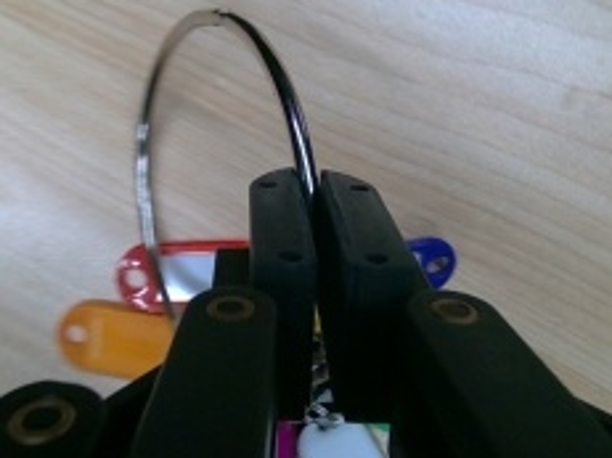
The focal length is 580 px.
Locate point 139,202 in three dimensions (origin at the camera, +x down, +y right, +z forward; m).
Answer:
(-0.008, -0.051, 0.173)

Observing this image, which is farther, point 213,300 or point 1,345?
point 1,345

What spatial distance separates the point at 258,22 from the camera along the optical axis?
0.169 metres

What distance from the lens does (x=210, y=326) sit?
0.071 meters

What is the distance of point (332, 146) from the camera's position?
0.576ft

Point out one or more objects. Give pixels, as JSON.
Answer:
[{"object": "metal key ring", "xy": [152, 146]}]

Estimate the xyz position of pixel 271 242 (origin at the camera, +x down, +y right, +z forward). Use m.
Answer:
(0.002, -0.005, 0.087)

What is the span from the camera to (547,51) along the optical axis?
17.6 cm

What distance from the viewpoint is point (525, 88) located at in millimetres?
177

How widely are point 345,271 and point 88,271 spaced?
0.118m

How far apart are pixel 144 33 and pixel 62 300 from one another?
8.6 cm

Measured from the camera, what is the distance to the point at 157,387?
6.0 cm

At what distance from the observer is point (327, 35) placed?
0.561 ft

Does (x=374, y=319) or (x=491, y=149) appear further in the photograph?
(x=491, y=149)

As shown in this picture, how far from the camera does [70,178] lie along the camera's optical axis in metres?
0.171

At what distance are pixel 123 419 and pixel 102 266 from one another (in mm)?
120

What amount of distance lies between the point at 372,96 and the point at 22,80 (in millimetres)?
106
